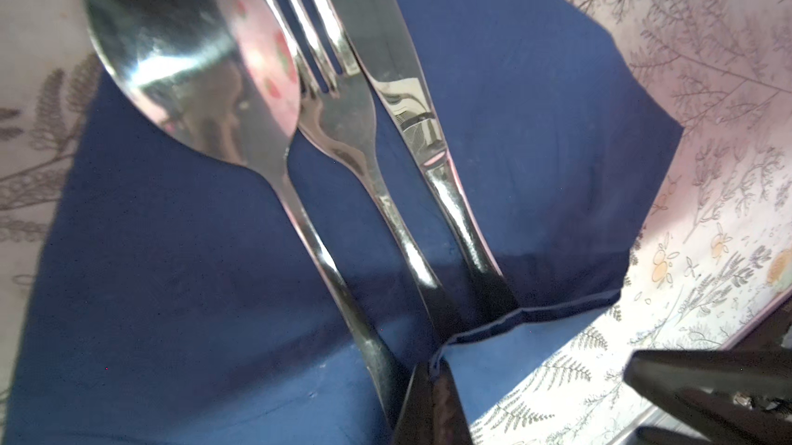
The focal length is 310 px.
If a robot wrongly reported which side of the fork at (336, 123) the spoon at (196, 53) is on, what did it report, left or right?

right

In a selfie-style mirrored version of this photo, is the spoon at (196, 53) on the left side?

no

